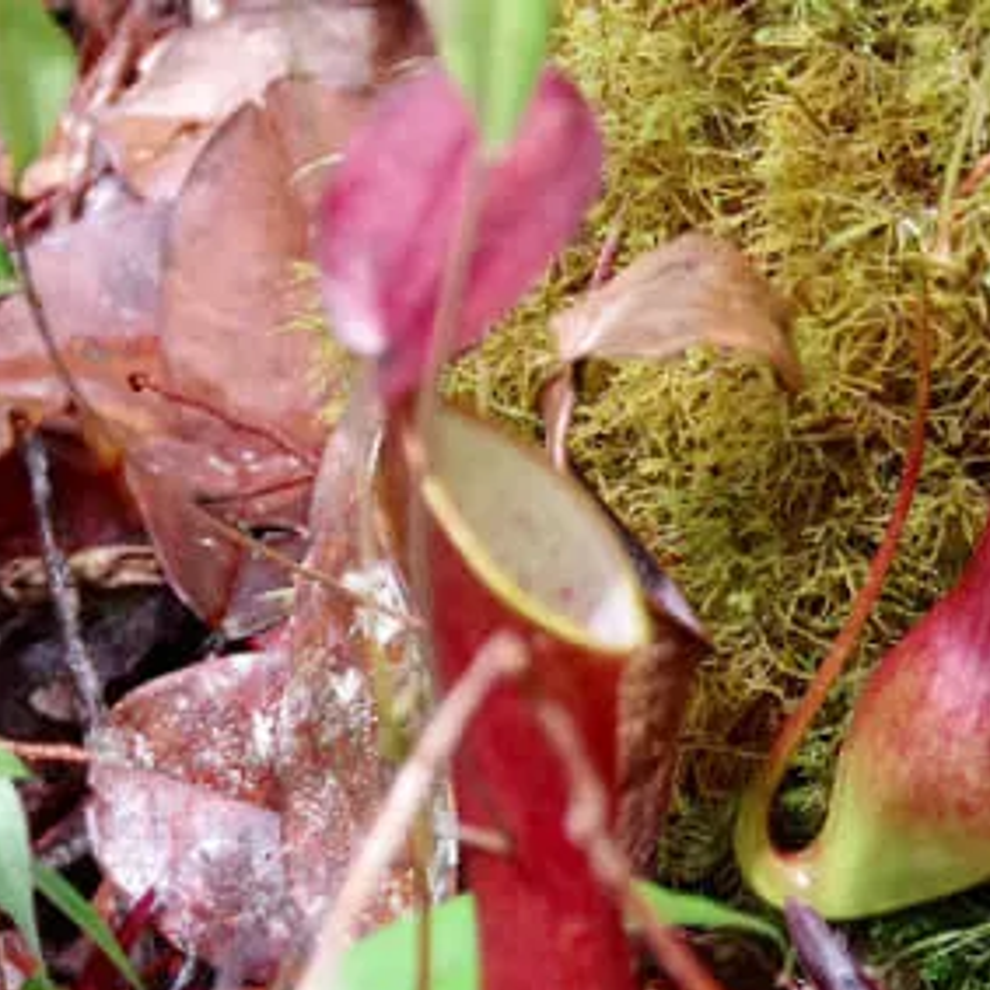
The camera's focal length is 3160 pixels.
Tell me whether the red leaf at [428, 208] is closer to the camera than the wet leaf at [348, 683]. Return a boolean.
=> true
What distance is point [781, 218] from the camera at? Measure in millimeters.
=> 423 mm
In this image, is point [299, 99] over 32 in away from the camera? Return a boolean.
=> false
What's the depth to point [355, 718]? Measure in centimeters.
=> 43.4 cm
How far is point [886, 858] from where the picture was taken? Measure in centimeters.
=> 39.9 cm
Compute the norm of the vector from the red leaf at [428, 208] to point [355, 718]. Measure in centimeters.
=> 14.2 cm
